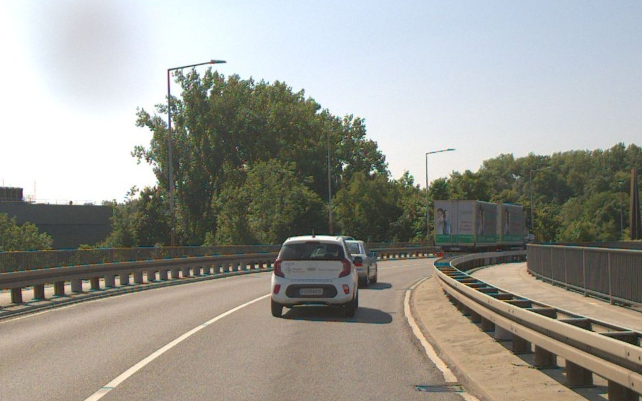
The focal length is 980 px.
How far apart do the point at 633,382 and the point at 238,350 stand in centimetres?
688

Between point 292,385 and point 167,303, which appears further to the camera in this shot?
point 167,303

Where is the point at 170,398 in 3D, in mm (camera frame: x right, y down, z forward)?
(-1442, 1798, 9189)

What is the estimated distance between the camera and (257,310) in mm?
19971

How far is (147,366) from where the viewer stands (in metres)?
11.2

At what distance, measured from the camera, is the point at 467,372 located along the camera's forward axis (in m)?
10.9

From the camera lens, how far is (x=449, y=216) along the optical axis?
193 ft

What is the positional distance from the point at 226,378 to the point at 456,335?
16.0 feet

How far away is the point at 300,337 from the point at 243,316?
3806 mm

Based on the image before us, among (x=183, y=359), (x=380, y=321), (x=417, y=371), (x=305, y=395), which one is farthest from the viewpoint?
(x=380, y=321)

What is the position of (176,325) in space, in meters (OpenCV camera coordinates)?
(-2.46, 2.02, 16.46)

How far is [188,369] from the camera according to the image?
1100 centimetres

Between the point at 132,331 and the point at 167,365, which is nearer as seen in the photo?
the point at 167,365

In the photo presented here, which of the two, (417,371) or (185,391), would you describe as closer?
(185,391)

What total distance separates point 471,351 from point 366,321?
17.1 ft

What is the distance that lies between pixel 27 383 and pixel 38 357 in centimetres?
215

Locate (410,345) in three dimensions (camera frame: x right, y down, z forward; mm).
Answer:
(1268, 1958, 13883)

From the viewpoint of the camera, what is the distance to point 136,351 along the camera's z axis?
41.4ft

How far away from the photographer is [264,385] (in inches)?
390

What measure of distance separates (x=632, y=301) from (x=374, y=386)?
27.8ft

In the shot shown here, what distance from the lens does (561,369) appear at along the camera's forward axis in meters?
10.3

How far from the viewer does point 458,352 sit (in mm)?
12475

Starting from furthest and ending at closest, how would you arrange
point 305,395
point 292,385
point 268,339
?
1. point 268,339
2. point 292,385
3. point 305,395
